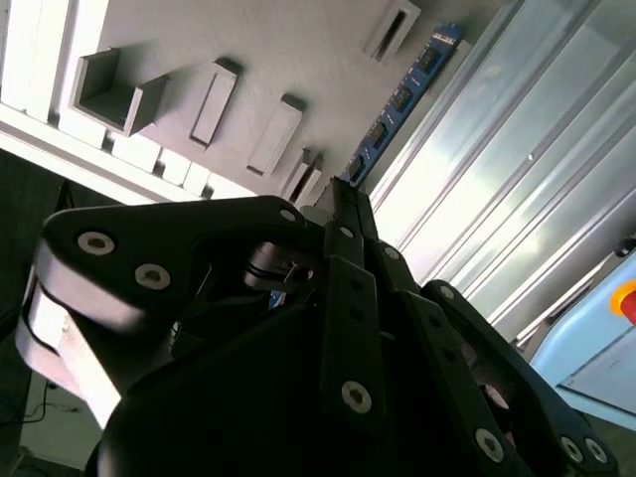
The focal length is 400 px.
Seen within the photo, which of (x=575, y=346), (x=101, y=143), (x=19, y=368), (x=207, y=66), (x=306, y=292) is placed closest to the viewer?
(x=306, y=292)

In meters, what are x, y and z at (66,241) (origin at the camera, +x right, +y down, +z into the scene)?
(-0.045, 0.001, 0.070)

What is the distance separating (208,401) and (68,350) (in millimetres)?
33

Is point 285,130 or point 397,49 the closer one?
point 397,49

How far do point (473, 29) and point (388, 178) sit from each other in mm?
110

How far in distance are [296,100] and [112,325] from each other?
222mm

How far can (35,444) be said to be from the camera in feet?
5.754

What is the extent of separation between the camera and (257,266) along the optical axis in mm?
110

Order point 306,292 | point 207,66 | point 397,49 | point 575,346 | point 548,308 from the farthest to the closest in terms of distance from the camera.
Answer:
point 548,308
point 575,346
point 207,66
point 397,49
point 306,292

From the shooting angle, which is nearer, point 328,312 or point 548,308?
point 328,312

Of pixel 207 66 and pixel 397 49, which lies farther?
pixel 207 66

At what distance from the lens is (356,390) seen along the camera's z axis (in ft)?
0.220

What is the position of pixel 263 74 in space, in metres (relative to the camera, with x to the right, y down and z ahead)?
(-0.034, -0.105, 0.255)

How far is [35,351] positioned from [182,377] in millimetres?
43

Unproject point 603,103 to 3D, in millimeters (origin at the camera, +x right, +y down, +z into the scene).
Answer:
(194, -89, 263)

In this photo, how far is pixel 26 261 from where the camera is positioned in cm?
136.1

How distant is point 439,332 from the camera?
91 millimetres

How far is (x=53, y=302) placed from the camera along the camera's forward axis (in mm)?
72

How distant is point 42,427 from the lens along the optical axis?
168.6 cm

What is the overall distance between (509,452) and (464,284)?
29.3cm

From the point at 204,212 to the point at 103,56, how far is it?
20.1 cm

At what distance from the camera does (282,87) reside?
10.19 inches

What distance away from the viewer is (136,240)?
0.258 feet
